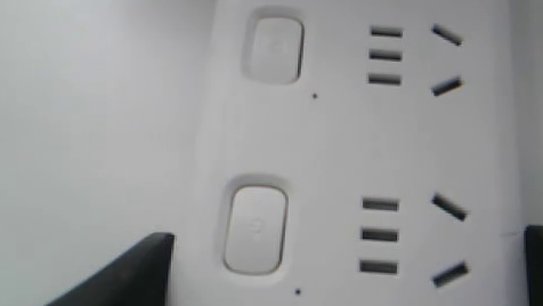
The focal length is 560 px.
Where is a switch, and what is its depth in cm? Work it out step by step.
Pixel: (258, 228)
Opposite edges: (250, 274), (260, 185)
Apparent span = sqrt((260 - 250)**2 + (274 - 185)**2) = 90 px
Physical span ~ 1.7 cm
Depth = focal length * physical span / apparent span = 560 * 1.7 / 90 = 10.6 cm
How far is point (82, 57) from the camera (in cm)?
16.3
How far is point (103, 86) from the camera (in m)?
0.16
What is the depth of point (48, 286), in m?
0.14
